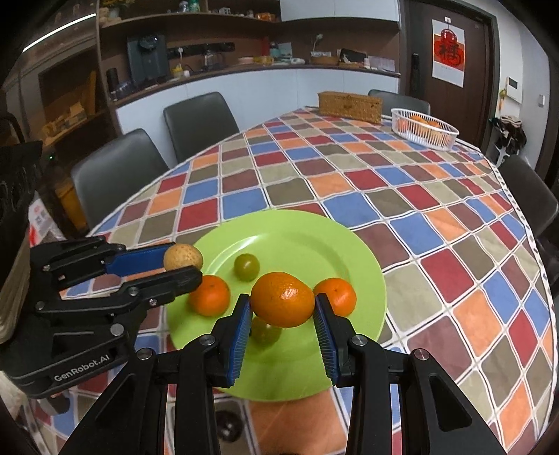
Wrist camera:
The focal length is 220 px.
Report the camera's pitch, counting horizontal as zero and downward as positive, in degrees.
~41°
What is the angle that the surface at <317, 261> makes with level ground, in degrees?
~4°
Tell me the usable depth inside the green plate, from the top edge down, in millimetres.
~15 mm
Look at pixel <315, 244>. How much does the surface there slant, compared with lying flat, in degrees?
~23°
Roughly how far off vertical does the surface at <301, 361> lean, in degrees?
~68°
